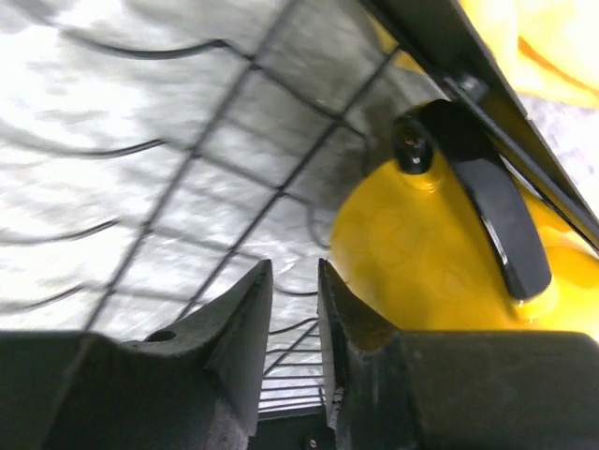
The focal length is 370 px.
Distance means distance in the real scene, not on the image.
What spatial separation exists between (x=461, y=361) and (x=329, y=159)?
14.7cm

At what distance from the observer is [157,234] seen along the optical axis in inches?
6.59

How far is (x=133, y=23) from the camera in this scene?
0.11m

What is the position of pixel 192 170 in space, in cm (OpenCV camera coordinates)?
(-4.7, -2.2, 15.0)

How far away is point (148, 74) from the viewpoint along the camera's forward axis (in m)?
0.12

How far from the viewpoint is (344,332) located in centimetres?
7.5

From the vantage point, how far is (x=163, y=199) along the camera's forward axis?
15.5 centimetres

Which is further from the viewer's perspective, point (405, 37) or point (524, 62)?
point (524, 62)

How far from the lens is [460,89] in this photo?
0.282 feet

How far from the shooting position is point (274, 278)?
0.734 feet

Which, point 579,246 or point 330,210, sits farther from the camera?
point 330,210

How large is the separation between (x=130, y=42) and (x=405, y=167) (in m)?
0.10

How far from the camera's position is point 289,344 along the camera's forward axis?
0.25 meters

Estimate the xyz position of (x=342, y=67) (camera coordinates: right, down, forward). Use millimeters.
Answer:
(14, -60, 142)

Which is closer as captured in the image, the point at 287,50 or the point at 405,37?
the point at 405,37

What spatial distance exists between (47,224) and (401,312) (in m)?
0.14

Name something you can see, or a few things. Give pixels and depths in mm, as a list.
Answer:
- yellow mug [412, 272]: 125 mm
